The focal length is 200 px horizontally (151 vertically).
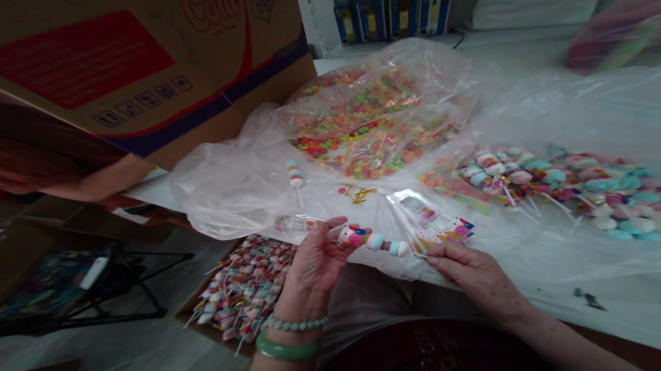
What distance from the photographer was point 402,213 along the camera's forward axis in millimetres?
353

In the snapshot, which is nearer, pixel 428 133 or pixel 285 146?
pixel 428 133

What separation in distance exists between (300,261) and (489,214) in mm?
322

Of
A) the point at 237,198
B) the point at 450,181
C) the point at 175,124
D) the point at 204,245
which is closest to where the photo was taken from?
the point at 450,181

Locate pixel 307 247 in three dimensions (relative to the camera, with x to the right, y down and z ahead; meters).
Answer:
(-0.028, 0.109, 0.258)

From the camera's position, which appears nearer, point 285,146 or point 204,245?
point 285,146

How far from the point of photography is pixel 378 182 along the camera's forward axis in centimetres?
41.8

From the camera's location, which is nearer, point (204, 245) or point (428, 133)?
point (428, 133)

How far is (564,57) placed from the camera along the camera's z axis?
1.583 ft

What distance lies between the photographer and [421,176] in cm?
39.3

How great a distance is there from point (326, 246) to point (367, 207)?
129 mm

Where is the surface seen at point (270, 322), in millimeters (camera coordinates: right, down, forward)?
(-67, 208, 224)

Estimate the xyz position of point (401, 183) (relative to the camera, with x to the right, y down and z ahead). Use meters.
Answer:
(0.153, -0.006, 0.399)

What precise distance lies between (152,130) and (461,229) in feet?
2.172

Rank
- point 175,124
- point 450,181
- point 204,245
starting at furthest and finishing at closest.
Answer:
1. point 204,245
2. point 175,124
3. point 450,181

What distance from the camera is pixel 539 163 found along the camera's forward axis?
0.285 metres

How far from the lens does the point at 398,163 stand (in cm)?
43.5

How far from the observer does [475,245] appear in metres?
0.271

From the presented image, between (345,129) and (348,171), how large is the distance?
7.88 inches

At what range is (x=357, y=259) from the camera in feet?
0.963

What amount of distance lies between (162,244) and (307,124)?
1380 mm

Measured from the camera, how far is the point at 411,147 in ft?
1.478

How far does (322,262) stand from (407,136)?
0.407 meters
